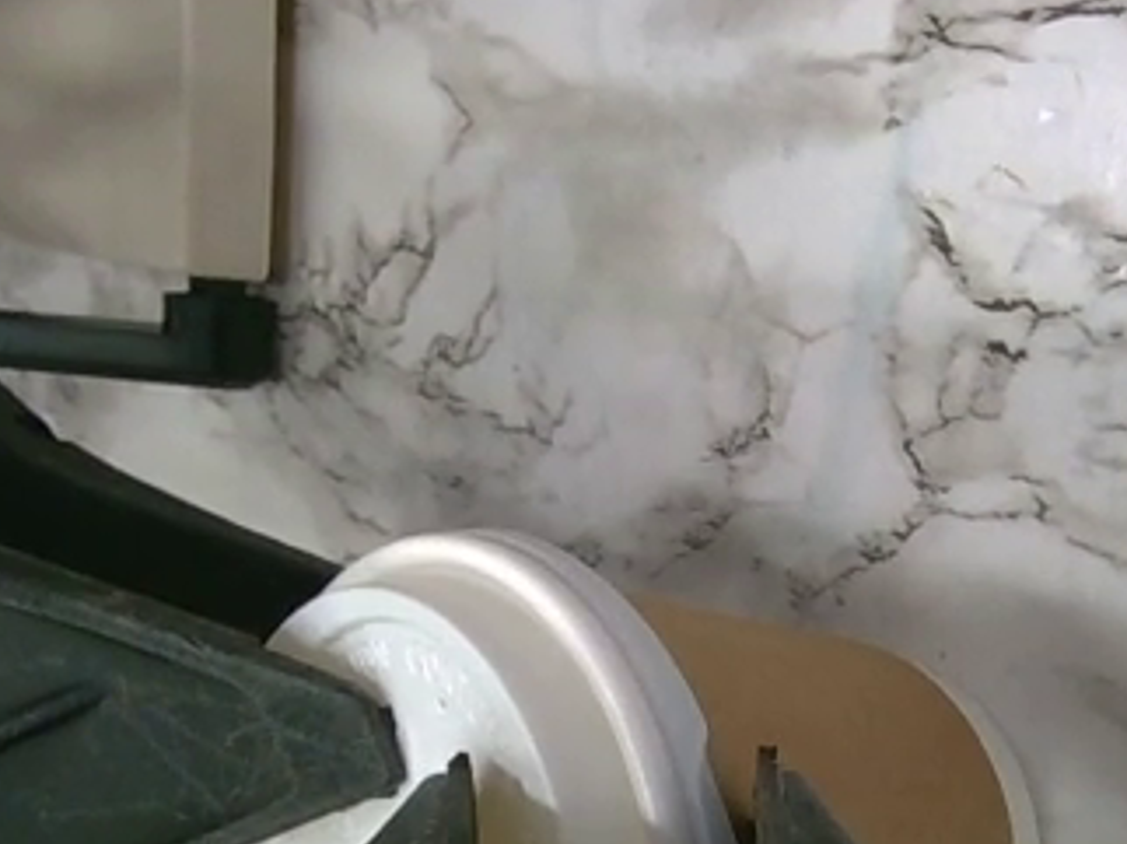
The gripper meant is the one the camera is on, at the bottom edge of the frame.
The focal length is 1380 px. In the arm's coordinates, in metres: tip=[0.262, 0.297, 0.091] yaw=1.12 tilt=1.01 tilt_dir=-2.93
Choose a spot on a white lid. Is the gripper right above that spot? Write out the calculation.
White lid: at (505, 656)
Where the gripper would land: (832, 756)
Gap right in the picture: about -0.006 m
Gap up in the picture: about 0.017 m
Picture right, in the arm's axes = (cos(yaw), sin(yaw)) = (cos(1.12), sin(1.12)) = (0.436, 0.900)
Picture up, in the arm's axes = (-sin(yaw), cos(yaw)) = (-0.900, 0.436)
Move = gap right * picture right + gap up * picture up = -0.006 * (0.436, 0.900) + 0.017 * (-0.900, 0.436) = (-0.018, 0.002) m
Target = tip + move = (0.262, 0.297) + (-0.018, 0.002) = (0.244, 0.299) m
Distance to move = sqrt((-0.018)^2 + 0.002^2) = 0.018 m
Lined up (within 0.02 m)? 0.018 < 0.02, so yes
